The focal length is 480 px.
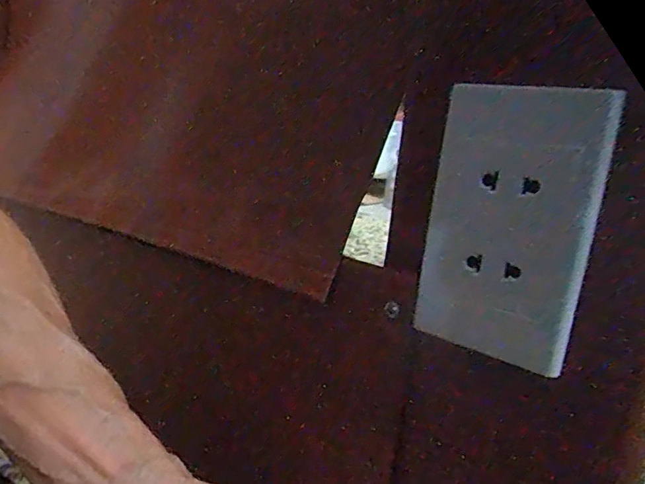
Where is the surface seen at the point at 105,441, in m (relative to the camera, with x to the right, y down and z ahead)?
(-0.117, 0.108, 0.262)

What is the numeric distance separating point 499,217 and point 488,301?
1.54 inches

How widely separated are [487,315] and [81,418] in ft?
0.723

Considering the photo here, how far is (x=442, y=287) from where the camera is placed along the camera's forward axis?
0.238 m

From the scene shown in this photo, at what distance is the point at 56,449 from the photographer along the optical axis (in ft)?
0.832

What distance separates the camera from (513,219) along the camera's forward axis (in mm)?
216

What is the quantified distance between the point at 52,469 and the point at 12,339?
0.073m

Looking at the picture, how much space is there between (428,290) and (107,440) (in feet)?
0.623

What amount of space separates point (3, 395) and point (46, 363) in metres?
0.025

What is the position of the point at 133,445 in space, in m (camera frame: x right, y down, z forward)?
(-0.103, 0.111, 0.266)

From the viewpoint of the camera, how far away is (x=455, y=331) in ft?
0.767

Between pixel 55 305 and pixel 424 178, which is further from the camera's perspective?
pixel 55 305

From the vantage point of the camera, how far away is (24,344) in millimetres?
270

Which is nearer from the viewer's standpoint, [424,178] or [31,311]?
[424,178]

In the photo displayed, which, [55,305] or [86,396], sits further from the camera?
[55,305]

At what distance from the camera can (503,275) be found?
22.0cm

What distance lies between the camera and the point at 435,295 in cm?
24.0

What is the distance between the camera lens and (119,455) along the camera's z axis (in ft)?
0.851

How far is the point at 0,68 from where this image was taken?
610 mm

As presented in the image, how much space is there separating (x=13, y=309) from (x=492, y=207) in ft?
0.868

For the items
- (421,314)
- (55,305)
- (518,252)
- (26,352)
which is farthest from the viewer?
(55,305)

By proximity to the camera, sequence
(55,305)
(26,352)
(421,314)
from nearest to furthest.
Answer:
(421,314) → (26,352) → (55,305)

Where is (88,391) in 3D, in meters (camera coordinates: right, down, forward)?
(-0.132, 0.084, 0.273)
